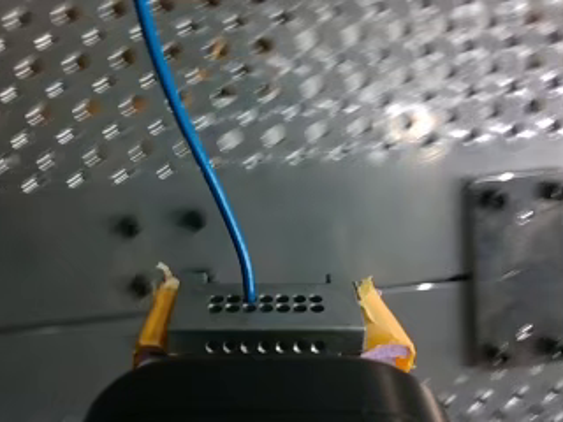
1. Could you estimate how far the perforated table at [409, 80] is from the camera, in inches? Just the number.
9.5
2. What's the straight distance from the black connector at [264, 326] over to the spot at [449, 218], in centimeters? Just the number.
16.7
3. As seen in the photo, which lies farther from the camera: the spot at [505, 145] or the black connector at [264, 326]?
spot at [505, 145]
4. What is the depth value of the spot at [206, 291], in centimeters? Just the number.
12.8
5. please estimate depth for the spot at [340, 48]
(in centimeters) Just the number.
23.6
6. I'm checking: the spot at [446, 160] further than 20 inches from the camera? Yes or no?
No
